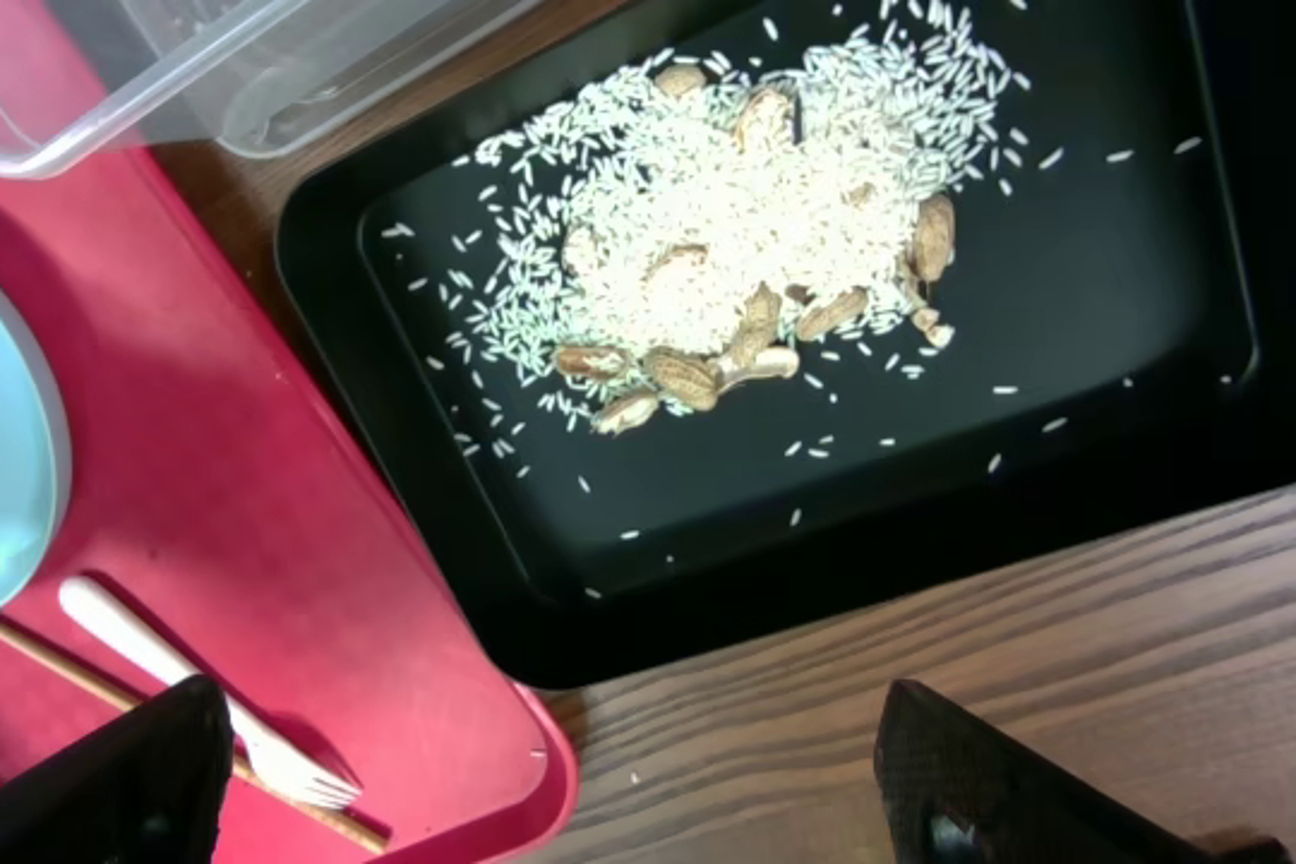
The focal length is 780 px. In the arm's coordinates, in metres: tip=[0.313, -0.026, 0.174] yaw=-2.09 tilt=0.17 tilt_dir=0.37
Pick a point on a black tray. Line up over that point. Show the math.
Black tray: pixel (1100, 298)
Spot straight below the gripper: (623, 367)
Error right in the image ≈ 0.145 m
Error up in the image ≈ 0.026 m
Image right, in the arm's axes = (cos(yaw), sin(yaw)) = (cos(-2.09), sin(-2.09)) = (-0.496, -0.868)
Image up, in the arm's axes = (-sin(yaw), cos(yaw)) = (0.868, -0.496)
Move = error right × image right + error up × image up = 0.145 × (-0.496, -0.868) + 0.026 × (0.868, -0.496) = (-0.049, -0.139) m
New position = tip + move = (0.313, -0.026) + (-0.049, -0.139) = (0.264, -0.165) m
Length of the move = √((-0.049)² + (-0.139)²) = 0.147 m
Lined up already (within 0.02 m)? 0.147 ≥ 0.02, so no
